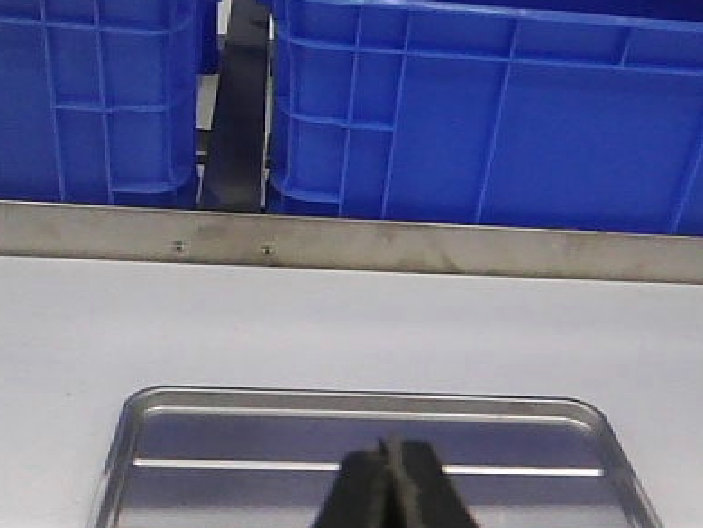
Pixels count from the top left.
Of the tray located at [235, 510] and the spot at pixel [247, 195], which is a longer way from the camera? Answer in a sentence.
Between the tray located at [235, 510] and the spot at pixel [247, 195], the greater distance from the camera belongs to the spot at pixel [247, 195].
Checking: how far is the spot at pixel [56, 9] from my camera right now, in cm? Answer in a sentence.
From where the picture was taken, the spot at pixel [56, 9] is about 49.8cm away.
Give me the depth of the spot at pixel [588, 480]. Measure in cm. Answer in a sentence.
Along the camera's viewing axis, the spot at pixel [588, 480] is 40.9cm out.
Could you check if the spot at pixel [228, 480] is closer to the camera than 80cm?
Yes.
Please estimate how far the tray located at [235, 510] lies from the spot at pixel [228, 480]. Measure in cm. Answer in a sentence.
A straight line from the tray located at [235, 510] to the spot at pixel [228, 480] would be 1.9cm long.
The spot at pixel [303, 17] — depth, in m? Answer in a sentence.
The camera is separated from the spot at pixel [303, 17] by 0.511m.
